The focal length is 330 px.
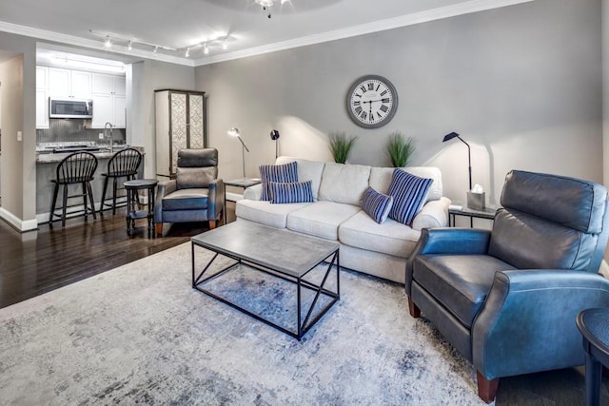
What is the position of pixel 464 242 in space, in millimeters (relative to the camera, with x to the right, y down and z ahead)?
(1101, 274, 2289)

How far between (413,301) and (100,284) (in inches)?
101

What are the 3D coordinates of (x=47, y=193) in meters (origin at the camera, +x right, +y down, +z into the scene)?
(-3.68, -0.14, 4.77)

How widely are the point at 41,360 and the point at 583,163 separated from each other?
442 cm

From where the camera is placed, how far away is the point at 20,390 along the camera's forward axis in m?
1.69

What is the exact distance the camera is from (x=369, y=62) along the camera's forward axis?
13.7ft

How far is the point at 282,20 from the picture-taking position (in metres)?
3.97

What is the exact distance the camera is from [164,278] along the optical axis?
3.01 meters

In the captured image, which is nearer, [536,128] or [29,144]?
[536,128]

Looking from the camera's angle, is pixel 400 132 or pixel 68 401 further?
pixel 400 132

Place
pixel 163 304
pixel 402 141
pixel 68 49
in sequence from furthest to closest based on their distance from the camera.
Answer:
pixel 68 49 → pixel 402 141 → pixel 163 304

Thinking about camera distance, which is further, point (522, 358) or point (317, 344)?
point (317, 344)

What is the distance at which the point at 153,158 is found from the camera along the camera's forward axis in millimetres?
5969

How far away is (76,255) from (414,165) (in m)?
3.88

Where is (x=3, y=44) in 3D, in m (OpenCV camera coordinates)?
(-3.70, -1.95, 4.09)

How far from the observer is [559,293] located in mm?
1570

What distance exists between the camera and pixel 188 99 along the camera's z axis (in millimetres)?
5914

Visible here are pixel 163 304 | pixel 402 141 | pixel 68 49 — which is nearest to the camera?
pixel 163 304

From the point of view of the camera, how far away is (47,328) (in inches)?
87.5

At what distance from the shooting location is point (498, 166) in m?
3.47

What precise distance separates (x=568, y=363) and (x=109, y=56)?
6.56 m

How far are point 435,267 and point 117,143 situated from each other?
27.1 ft

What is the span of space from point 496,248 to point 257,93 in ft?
14.3
